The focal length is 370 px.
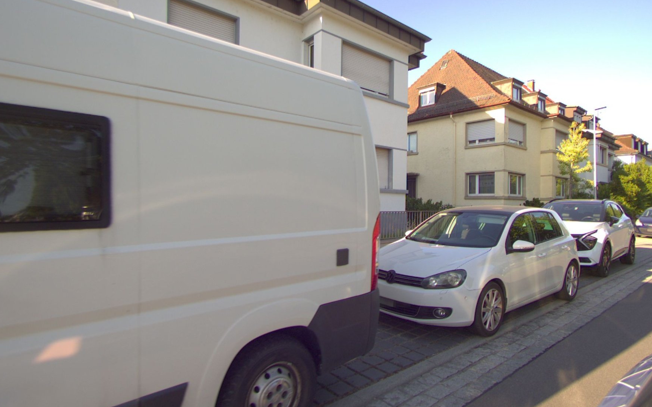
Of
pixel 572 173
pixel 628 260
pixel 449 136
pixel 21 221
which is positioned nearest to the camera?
pixel 21 221

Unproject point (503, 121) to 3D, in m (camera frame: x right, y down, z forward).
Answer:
(10.13, -4.48, 20.81)

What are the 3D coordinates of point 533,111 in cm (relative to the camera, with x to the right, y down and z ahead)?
(1274, -547, 2236)

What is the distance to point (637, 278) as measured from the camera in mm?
7333

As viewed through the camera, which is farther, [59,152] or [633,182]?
[633,182]

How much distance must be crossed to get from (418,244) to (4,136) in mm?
4308

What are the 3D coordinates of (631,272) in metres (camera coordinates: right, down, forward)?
(6.72, 1.46, 8.02)

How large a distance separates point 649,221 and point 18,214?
72.5ft

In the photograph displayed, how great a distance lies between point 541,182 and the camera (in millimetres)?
23811

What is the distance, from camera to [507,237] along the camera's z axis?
466 cm

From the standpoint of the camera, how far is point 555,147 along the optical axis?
2345 centimetres

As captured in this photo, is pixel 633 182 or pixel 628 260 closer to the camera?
pixel 628 260

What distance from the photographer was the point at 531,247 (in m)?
4.76

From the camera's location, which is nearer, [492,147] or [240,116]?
[240,116]

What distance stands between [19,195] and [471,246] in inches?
173

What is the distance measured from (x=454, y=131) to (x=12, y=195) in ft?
78.9

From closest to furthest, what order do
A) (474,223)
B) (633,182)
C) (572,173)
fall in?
(474,223) < (572,173) < (633,182)

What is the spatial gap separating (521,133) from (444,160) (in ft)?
15.7

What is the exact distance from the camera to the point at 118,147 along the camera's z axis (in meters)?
1.67

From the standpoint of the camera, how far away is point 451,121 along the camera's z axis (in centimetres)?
2333

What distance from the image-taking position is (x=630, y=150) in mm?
42136

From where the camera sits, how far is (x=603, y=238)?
747 cm

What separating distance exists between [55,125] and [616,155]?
45352mm
